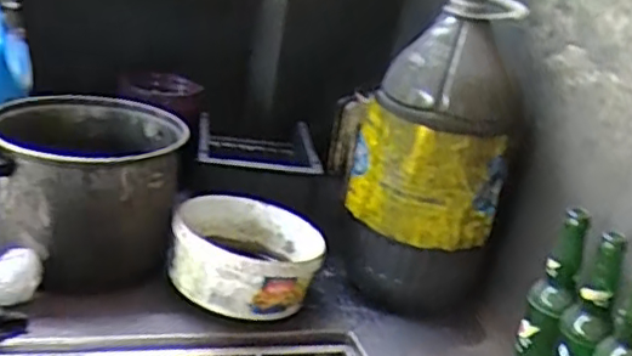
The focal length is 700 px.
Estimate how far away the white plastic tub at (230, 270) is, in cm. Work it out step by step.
Edge pixels: (169, 251), (326, 251)
Real size ≈ 21.2 cm
Apparent size = 326 - 169 = 157 px
Depth = focal length * real size / apparent size = 700 * 21.2 / 157 = 94.5 cm
